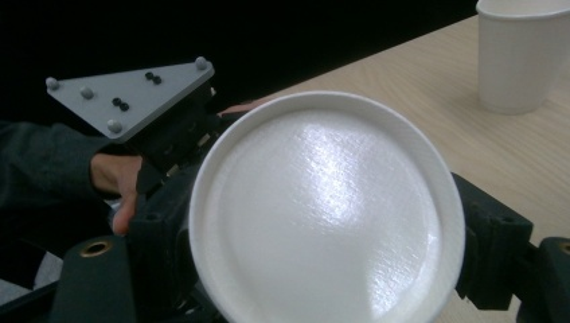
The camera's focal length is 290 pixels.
Query: Give me the range from the camera to the surface at x=303, y=236. (in m)
Result: ~0.072 m
Query: Taking depth into account, what's the distance between the surface at x=331, y=38 and the surface at x=303, y=236? (in m)
Result: ~0.718 m
Query: How much more remote from the camera is the surface at x=414, y=116 than the surface at x=374, y=232? (in m)
Result: ~0.285 m
